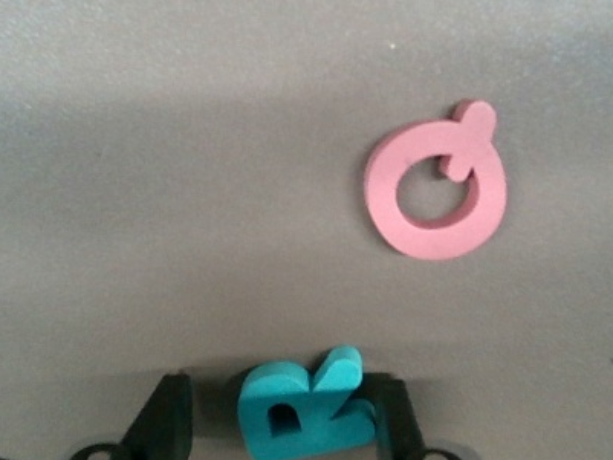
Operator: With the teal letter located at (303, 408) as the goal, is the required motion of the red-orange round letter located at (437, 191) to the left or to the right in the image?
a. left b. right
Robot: a.
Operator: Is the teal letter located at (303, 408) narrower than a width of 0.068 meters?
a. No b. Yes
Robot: b.
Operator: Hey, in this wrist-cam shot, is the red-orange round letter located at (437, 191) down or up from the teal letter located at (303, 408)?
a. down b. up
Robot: b.
